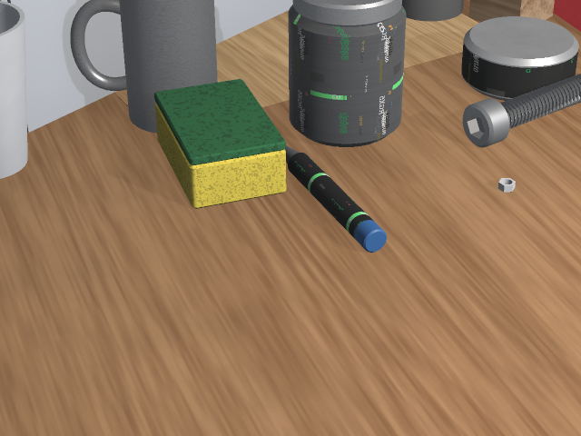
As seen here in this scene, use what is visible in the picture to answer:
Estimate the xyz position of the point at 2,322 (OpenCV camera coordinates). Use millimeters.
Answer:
(-160, 58, 686)

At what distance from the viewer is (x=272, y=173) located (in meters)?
0.788

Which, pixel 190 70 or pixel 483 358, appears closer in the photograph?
pixel 483 358

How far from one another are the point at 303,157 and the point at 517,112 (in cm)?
15.8

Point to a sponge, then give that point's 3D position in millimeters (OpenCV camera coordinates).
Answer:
[220,143], at (-44, -47, 779)

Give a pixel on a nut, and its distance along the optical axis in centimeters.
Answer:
(507, 184), 79.9 centimeters

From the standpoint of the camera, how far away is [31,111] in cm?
86.7

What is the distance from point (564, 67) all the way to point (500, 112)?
9.2 centimetres

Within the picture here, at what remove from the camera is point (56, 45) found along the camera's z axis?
2.835 ft

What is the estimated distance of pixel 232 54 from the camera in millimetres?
979

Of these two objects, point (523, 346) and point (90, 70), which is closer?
point (523, 346)

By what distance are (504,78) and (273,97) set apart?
16.9 cm

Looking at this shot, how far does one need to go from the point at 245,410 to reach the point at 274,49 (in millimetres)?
431

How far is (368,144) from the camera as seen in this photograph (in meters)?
0.855

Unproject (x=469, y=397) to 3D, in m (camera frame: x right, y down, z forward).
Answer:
(0.092, 0.092, 0.631)

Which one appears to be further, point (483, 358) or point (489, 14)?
point (489, 14)

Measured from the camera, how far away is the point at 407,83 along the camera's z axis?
3.070 ft

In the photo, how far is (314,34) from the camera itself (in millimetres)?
808

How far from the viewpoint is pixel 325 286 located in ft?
2.341
